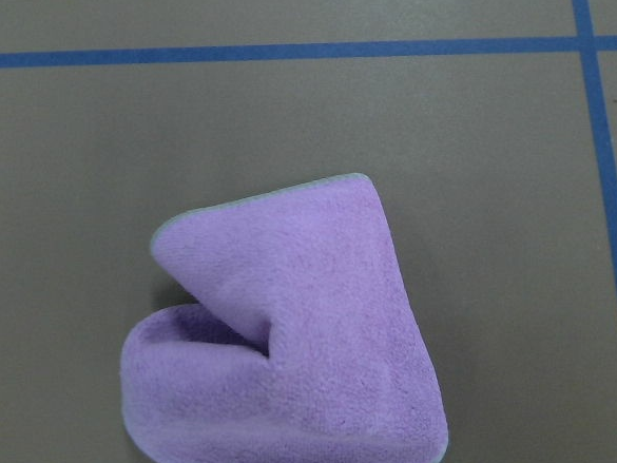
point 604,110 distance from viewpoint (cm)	28.7
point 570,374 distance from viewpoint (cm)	25.7
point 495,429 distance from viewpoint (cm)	25.2
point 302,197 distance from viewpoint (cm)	23.7
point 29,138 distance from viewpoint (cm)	28.9
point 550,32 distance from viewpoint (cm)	29.8
